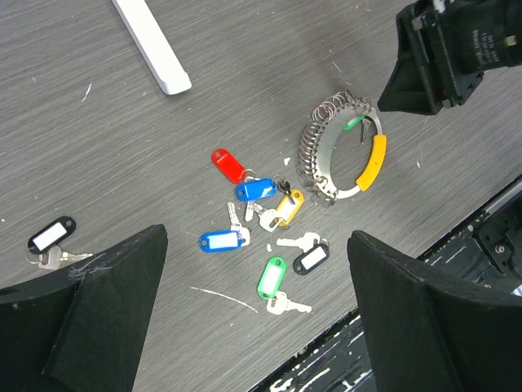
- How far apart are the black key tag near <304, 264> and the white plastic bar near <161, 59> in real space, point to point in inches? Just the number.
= 11.1
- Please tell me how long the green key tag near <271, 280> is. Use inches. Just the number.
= 1.9
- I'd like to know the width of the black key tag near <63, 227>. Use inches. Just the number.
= 0.9
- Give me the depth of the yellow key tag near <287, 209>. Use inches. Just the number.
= 14.8
